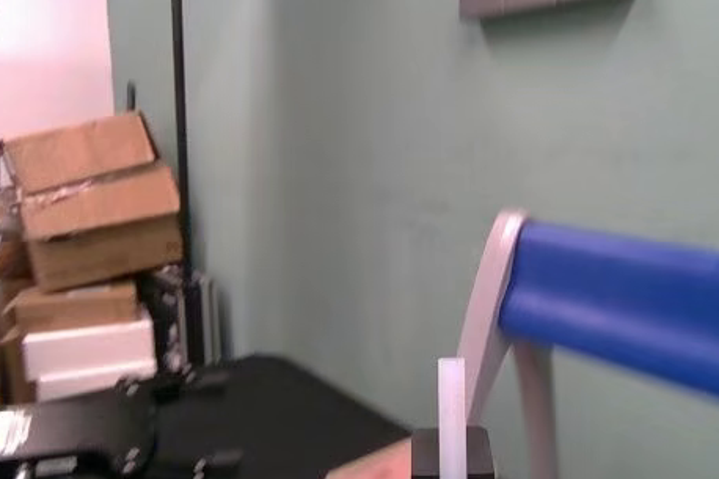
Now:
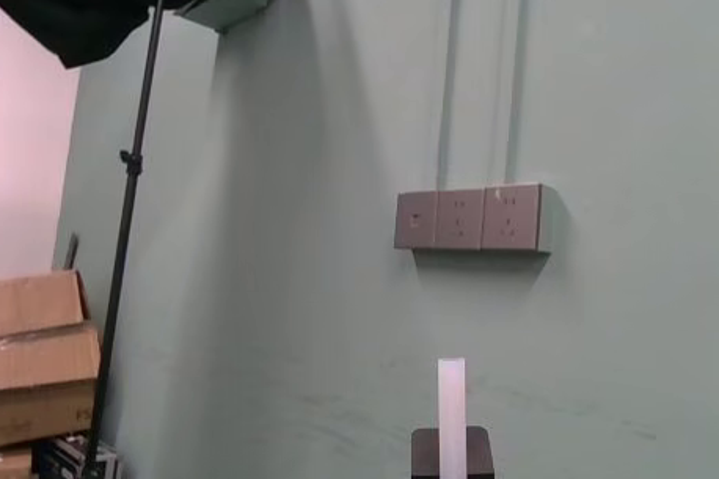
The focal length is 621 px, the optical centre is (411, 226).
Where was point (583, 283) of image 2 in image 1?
[676, 19]
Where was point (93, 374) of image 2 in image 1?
[174, 208]
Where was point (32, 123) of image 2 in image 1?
out of view
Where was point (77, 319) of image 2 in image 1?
[149, 158]
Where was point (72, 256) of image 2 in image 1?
[132, 104]
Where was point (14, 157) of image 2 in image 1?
[56, 10]
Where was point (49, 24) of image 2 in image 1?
out of view
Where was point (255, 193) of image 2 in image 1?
out of view
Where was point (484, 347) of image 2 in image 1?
[565, 111]
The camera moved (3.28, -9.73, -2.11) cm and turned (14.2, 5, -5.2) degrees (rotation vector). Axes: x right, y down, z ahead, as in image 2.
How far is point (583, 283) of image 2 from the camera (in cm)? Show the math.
Match in image 1: (676, 19)
Lens distortion: small
With the camera's turn undone = (676, 19) rotated by (-14.2, -5, 5.2) degrees = (613, 204)
Disparity in y = 204 - 283 = -79 px
Pixels from centre = 204 - 226 = -22 px
Depth = (focal length × move down - pixels from centre × move ahead) / disparity = (621 × (-9.73) - (-22) × (-2.11)) / (-79) = (-6042.33 - 46.42) / (-79) = -6088.75 / (-79) = 77.1 cm
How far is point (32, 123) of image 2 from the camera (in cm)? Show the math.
Match in image 1: out of view, so can't triangulate
Depth by eye ≈ 232.1 cm
